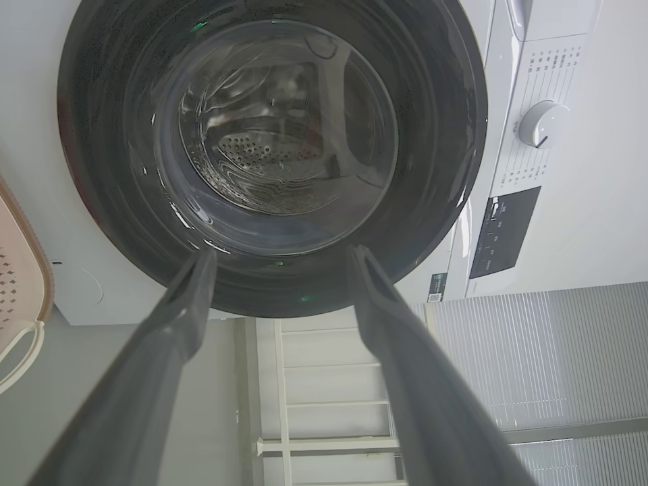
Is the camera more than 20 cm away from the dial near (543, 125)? Yep
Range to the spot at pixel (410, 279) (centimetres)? 56.5 cm
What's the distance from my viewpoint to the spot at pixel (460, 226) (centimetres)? 51.6 cm
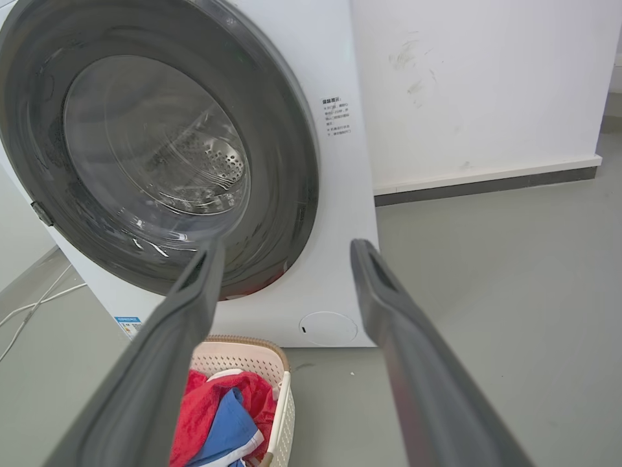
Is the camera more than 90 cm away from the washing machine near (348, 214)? Nope
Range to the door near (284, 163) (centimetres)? 38.3 cm
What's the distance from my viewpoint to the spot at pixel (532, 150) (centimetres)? 99.4 cm
